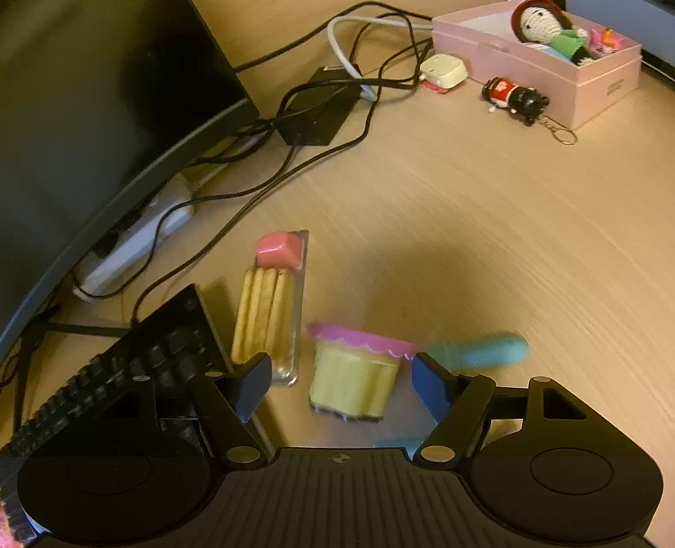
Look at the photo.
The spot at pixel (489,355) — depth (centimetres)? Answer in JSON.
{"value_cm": 14.9}
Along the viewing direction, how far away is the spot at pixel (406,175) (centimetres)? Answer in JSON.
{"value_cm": 25.0}
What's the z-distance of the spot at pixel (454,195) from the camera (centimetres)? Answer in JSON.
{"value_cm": 22.5}
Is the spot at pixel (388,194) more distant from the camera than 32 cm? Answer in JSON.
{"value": false}
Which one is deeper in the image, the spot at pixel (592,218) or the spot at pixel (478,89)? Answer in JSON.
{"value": "spot at pixel (478,89)"}
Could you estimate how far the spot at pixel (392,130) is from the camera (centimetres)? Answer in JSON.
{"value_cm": 28.8}
